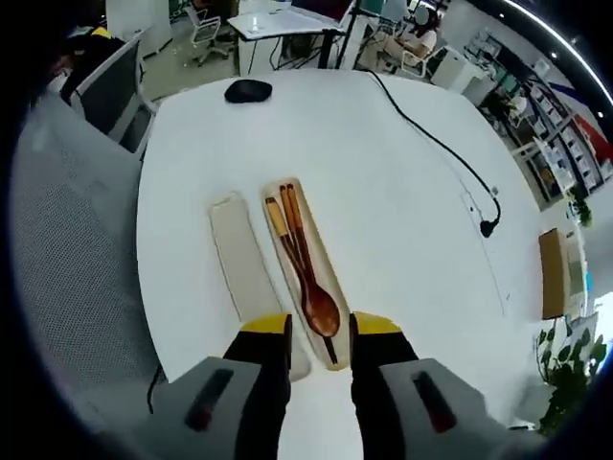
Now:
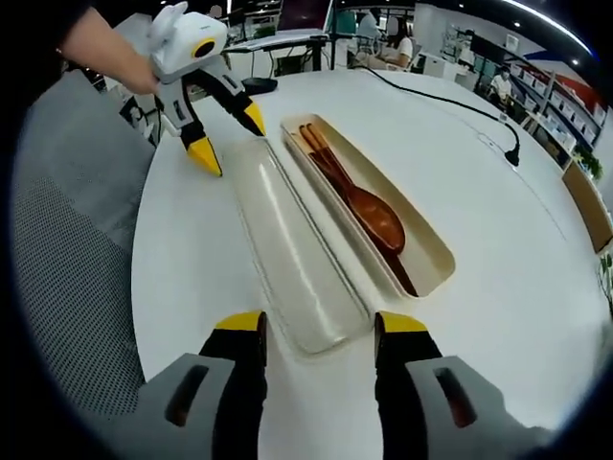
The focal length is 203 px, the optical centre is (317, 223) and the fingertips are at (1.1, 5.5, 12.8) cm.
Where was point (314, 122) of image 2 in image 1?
[295, 185]
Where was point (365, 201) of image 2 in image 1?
[319, 301]
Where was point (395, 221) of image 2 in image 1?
[335, 315]
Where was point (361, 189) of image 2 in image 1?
[320, 287]
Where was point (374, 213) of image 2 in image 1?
[322, 310]
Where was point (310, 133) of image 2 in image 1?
[288, 202]
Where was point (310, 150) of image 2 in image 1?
[284, 229]
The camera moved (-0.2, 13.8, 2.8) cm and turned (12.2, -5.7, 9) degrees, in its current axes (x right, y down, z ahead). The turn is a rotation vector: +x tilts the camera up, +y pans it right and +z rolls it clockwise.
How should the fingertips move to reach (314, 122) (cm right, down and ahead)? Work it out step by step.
In image 1: (295, 185)
Lens distortion: too large to triangulate
Estimated depth ~ 23.5 cm
Right of the camera ~ -0.4 cm
Down from the camera ~ -12.8 cm
From the fingertips = (right, down, depth) - fingertips = (-0.4, -12.8, 23.5) - (1.1, 5.5, 12.8) = (-1.5, -18.3, 10.7) cm
Between the fingers? no
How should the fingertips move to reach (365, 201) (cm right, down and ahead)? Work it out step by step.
In image 1: (319, 301)
Lens distortion: small
Without the rotation = (319, 301) rotated by (-12.2, 5.7, -9) degrees = (358, 354)
Parallax in y = 354 - 201 = 153 px
Pixels from centre = 354 - 223 = 131 px
Depth = (focal length * move down - pixels from centre * move ahead) / parallax = (203 * 13.8 - 131 * 2.8) / 153 = (2801.4 - 366.8) / 153 = 2434.6 / 153 = 15.9 cm
Right of the camera = (x - centre x) * depth / focal length = (365 - 317) * 15.9 / 203 = 3.8 cm
Down from the camera = (y - centre y) * depth / focal length = (201 - 223) * 15.9 / 203 = -1.7 cm
From the fingertips = (right, down, depth) - fingertips = (3.8, -1.7, 15.9) - (1.1, 5.5, 12.8) = (2.7, -7.2, 3.1) cm
Between the fingers? no
